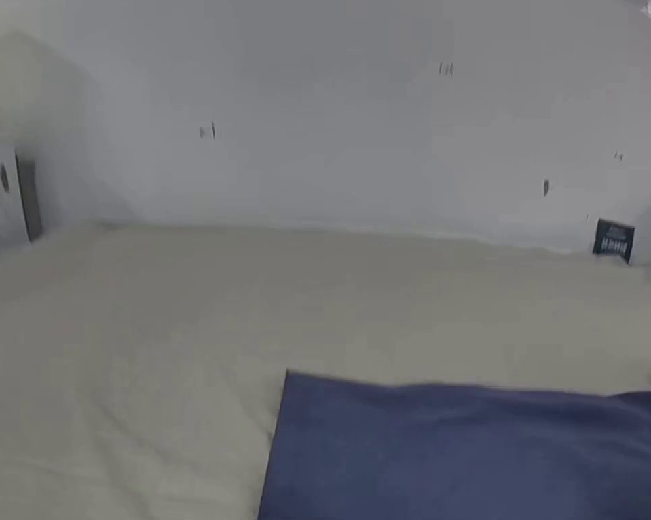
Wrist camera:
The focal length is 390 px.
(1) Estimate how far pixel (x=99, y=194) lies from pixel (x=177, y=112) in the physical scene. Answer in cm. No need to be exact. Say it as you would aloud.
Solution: thirty-seven centimetres
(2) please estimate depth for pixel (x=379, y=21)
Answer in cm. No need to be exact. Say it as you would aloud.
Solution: ninety-six centimetres
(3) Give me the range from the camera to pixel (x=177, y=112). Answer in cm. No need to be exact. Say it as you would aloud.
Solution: one hundred three centimetres
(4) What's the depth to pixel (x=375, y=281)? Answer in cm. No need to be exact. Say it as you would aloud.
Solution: sixty centimetres
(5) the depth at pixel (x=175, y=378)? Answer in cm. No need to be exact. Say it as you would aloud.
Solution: thirty-one centimetres
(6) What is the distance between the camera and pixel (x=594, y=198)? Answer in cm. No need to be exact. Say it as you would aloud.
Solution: one hundred seven centimetres
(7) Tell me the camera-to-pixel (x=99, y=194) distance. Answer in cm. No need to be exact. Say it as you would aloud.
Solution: one hundred nine centimetres
